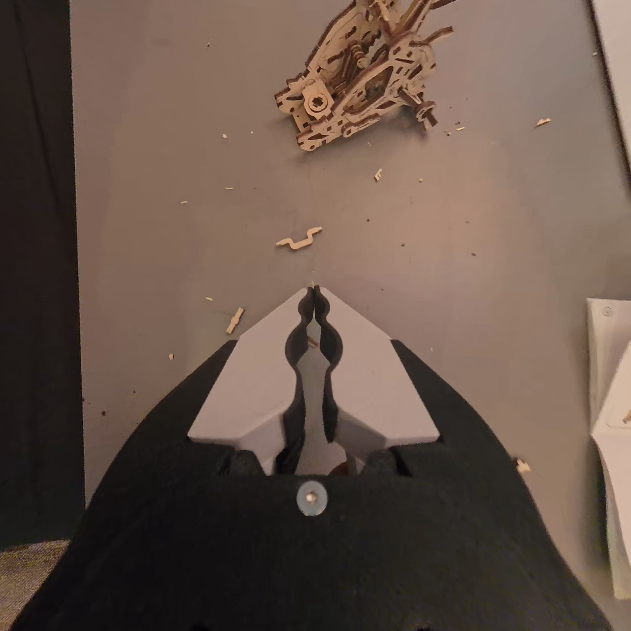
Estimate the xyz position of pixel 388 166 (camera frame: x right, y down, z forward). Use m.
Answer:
(0.052, -0.106, 0.188)

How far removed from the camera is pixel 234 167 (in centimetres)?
18.9

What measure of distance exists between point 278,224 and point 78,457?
21.2 cm

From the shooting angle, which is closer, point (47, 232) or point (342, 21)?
point (342, 21)

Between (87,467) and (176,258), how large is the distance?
0.15m

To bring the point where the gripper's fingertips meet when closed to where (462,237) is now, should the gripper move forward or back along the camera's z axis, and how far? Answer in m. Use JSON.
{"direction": "forward", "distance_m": 0.031}

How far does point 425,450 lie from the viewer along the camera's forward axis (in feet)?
0.20

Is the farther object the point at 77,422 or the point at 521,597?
the point at 77,422

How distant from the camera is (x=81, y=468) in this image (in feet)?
0.61

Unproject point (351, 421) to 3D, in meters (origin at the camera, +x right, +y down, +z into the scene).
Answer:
(0.009, 0.027, 0.068)

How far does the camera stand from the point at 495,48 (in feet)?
0.64

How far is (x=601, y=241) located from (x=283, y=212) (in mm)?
220

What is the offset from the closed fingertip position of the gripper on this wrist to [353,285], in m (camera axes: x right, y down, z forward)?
(0.026, -0.005, 0.028)

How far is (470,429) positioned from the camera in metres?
0.07

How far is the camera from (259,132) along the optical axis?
0.19 metres

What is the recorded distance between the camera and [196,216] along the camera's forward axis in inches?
7.31

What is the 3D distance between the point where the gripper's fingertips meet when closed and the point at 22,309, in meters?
0.20

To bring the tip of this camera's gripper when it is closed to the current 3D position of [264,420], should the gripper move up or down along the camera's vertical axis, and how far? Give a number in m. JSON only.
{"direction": "down", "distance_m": 0.042}

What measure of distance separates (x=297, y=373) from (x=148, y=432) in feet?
0.13

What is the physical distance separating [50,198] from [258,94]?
0.547ft

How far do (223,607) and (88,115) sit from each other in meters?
0.29

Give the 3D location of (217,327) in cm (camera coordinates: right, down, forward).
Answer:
(-6.6, 0.8, 17.8)

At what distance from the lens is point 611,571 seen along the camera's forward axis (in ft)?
0.53

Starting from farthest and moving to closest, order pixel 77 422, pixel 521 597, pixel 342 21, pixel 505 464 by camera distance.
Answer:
pixel 77 422
pixel 342 21
pixel 505 464
pixel 521 597

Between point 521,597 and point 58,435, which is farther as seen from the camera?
point 58,435

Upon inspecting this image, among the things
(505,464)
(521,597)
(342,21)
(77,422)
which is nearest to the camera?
(521,597)

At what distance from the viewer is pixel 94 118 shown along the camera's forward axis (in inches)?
7.57
